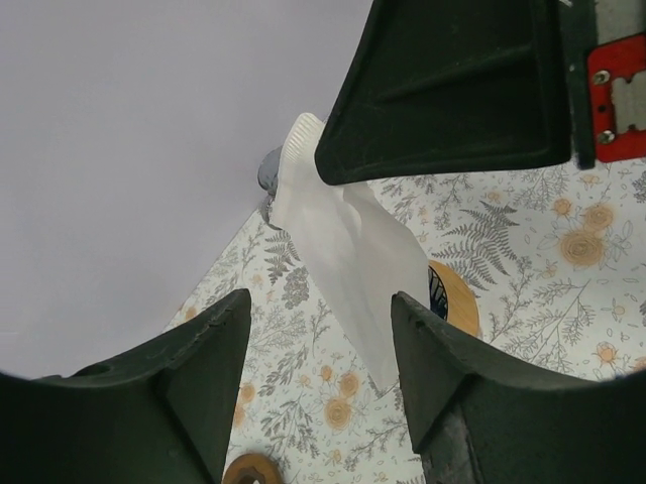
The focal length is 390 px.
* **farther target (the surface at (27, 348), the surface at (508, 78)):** The surface at (27, 348)
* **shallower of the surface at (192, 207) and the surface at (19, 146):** The surface at (19, 146)
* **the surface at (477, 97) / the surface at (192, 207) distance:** 61.0 cm
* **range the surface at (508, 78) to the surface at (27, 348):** 73.4 cm
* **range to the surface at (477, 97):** 9.4 cm
